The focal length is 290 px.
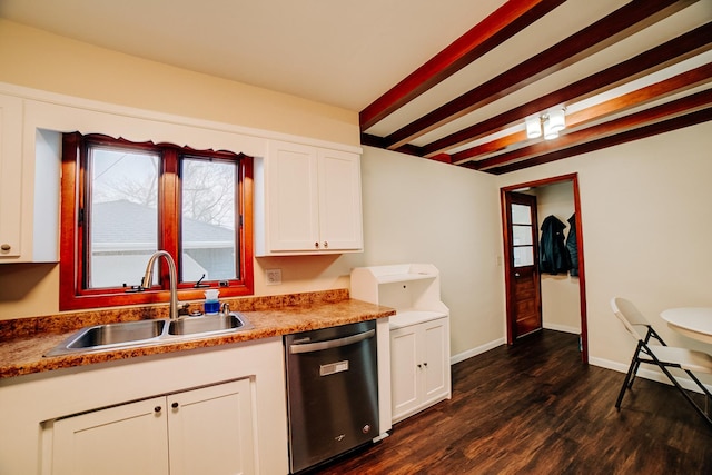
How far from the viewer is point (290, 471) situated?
64.7 inches

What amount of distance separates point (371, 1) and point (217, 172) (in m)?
1.52

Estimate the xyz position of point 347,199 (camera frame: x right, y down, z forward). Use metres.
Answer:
(-0.07, -0.31, 2.35)

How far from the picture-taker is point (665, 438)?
194 centimetres

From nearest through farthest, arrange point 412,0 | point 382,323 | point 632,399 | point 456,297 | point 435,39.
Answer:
point 412,0, point 435,39, point 382,323, point 632,399, point 456,297

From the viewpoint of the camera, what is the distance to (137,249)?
74.7 inches

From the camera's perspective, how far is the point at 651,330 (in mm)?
2418

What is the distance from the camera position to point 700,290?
254 cm

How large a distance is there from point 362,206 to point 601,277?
276 centimetres

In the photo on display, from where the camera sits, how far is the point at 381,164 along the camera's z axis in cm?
291

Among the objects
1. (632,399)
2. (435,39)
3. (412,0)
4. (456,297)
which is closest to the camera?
(412,0)

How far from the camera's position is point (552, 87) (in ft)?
6.95

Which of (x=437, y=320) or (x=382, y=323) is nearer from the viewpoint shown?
(x=382, y=323)

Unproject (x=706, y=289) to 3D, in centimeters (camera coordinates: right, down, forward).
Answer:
(305, 45, 251)

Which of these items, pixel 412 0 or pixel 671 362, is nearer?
pixel 412 0

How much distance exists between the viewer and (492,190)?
4.02 meters

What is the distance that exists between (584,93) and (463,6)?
1.24m

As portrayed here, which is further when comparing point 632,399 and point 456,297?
point 456,297

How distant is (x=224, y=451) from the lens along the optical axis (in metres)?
1.51

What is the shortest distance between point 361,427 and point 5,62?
283cm

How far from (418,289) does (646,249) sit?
2276mm

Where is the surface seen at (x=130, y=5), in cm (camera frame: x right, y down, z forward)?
(-109, -113, 140)

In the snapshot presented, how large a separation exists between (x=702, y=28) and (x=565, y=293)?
12.1 ft
